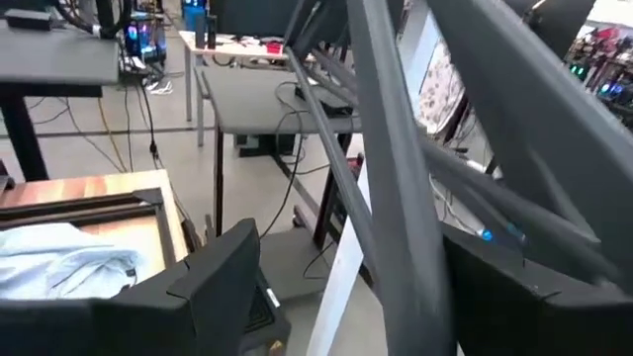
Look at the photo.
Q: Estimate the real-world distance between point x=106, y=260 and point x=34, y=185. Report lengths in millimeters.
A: 327
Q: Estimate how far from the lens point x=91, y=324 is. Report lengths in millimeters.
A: 35
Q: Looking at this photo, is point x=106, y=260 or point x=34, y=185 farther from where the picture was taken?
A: point x=34, y=185
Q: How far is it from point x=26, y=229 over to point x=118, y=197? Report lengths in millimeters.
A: 168
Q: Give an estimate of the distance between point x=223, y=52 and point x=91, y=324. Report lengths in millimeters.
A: 2455
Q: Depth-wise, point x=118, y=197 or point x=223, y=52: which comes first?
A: point x=118, y=197
